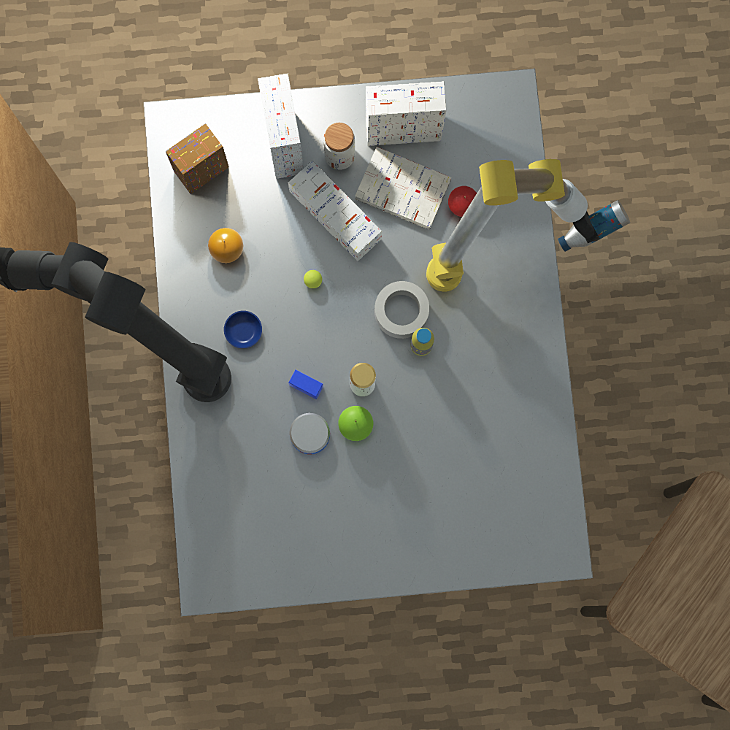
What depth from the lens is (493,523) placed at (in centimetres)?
325.8

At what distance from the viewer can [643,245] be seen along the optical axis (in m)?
4.17

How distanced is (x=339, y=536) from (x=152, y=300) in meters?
1.16

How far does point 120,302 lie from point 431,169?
94.4cm

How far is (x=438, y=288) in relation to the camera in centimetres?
331.1

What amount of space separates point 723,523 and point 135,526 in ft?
4.93

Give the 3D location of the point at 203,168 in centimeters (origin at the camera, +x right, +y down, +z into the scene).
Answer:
(-34.1, -41.3, 326.6)

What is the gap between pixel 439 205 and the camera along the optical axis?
3.34m

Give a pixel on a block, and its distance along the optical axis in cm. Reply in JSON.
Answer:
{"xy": [306, 384], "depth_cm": 326.0}

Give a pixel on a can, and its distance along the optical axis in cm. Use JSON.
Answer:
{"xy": [363, 379], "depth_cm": 316.8}

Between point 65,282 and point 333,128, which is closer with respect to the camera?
point 65,282

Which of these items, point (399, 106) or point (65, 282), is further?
point (399, 106)

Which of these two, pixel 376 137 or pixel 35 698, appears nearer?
pixel 376 137

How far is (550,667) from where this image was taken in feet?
13.11

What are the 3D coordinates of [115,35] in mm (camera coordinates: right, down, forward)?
(-685, -905, 4252)

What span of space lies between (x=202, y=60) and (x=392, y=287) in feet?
4.17

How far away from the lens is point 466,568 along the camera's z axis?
3243 mm

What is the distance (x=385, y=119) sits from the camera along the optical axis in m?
3.21

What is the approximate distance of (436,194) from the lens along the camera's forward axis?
10.959 ft
